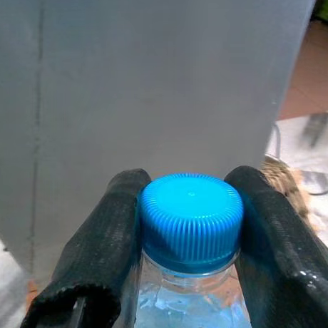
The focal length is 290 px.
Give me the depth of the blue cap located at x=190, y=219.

It's about 7.0 centimetres away.

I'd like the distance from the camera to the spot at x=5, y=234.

Depth: 40.0 centimetres.

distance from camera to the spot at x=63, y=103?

Around 29.3 centimetres.

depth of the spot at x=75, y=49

Around 26.2 centimetres.

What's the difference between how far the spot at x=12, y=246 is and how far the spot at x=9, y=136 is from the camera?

Around 12.2 centimetres, I think.

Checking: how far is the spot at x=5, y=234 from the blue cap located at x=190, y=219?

41.0 centimetres or so.

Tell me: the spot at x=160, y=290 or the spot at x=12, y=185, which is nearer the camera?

The nearer one is the spot at x=160, y=290.

